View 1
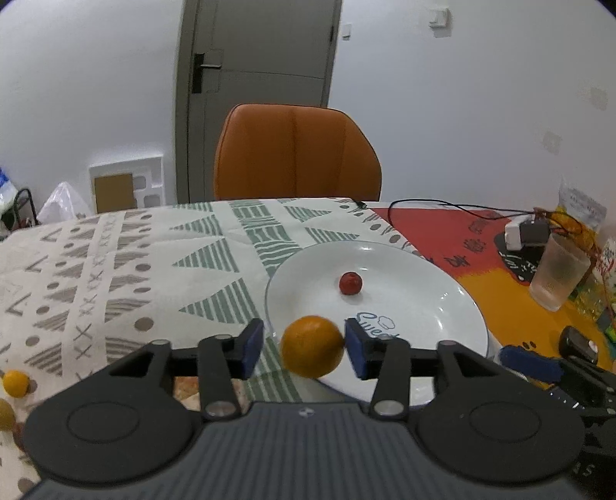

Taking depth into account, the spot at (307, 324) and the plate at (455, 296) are 8.2 inches apart.
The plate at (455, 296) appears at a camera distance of 10.7 inches.
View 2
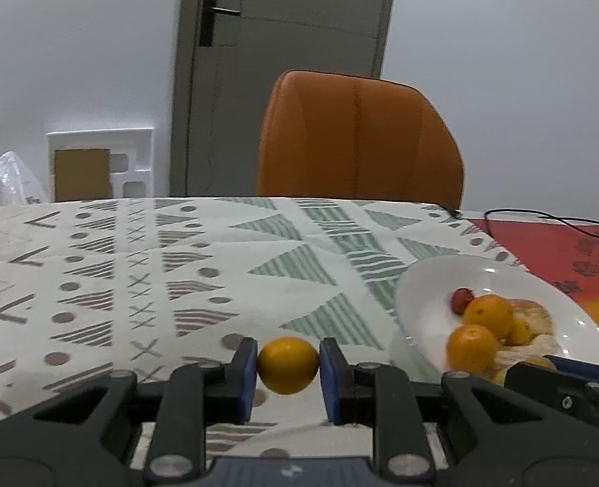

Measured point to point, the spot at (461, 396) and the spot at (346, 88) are 31.6 inches apart.
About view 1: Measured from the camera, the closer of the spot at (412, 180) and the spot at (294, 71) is the spot at (412, 180).
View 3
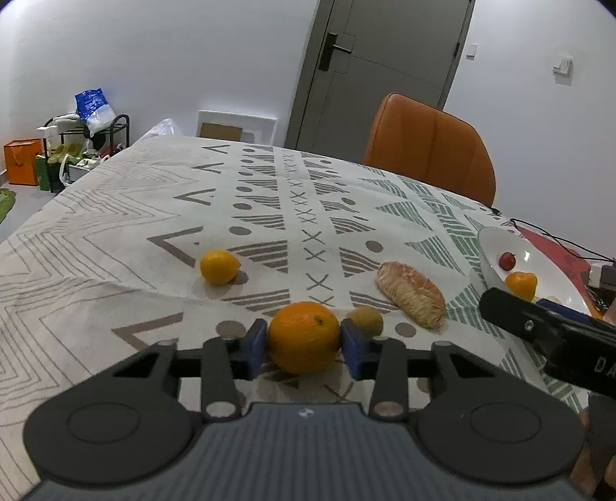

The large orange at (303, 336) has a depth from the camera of 5.1 inches.
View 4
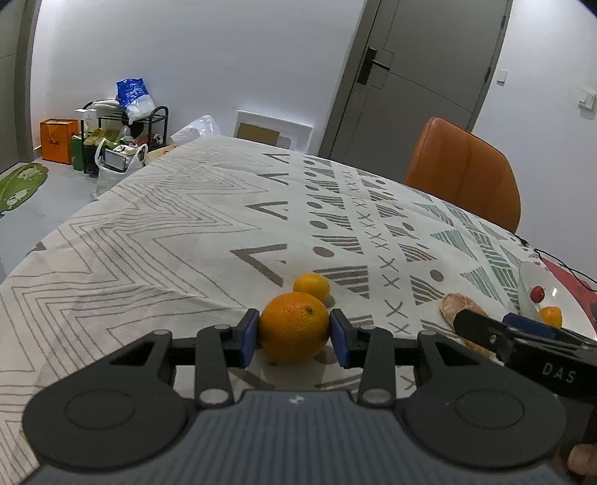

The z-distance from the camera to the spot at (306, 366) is 6.1 inches.
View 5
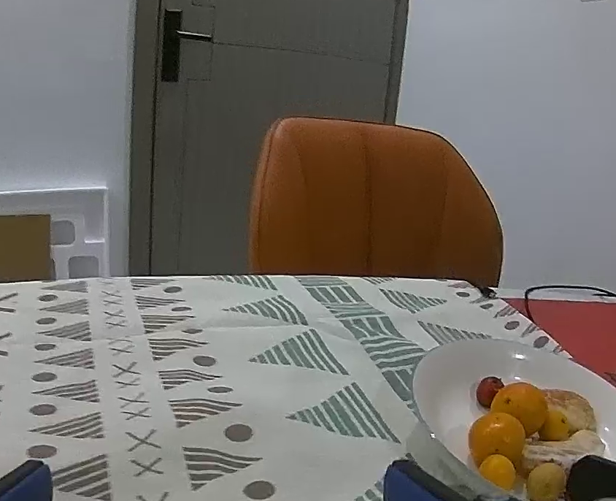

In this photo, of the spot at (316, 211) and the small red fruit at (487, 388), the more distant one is the spot at (316, 211).
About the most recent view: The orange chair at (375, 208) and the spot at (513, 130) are 24.8 inches apart.
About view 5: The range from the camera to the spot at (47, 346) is 15.9 inches.
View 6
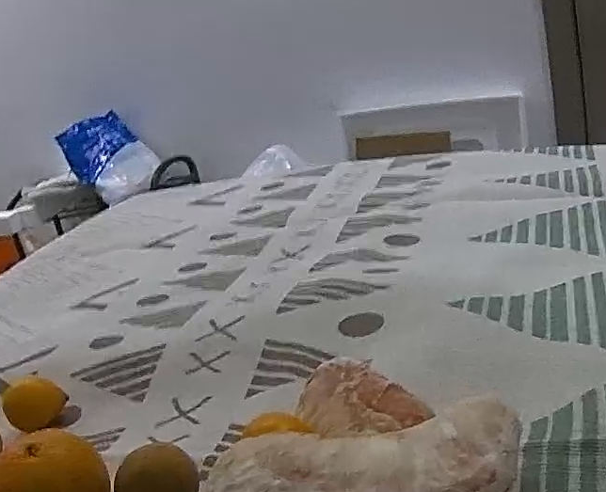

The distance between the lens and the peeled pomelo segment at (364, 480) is 6.9 inches.
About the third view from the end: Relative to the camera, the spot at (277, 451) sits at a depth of 1.7 inches.
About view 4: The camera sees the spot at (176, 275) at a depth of 7.0 inches.
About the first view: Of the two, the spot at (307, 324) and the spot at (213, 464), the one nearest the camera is the spot at (213, 464).
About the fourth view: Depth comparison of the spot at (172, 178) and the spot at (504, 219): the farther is the spot at (504, 219).
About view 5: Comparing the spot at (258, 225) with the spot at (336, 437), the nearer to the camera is the spot at (336, 437).
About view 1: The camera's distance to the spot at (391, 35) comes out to 37.4 inches.
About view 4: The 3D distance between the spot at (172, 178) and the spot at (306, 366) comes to 9.8 inches.
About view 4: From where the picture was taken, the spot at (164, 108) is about 56.0 inches away.
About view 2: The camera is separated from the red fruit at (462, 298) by 13.3 inches.
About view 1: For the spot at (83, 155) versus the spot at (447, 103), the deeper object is the spot at (83, 155).
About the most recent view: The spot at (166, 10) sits 74.2 inches from the camera.
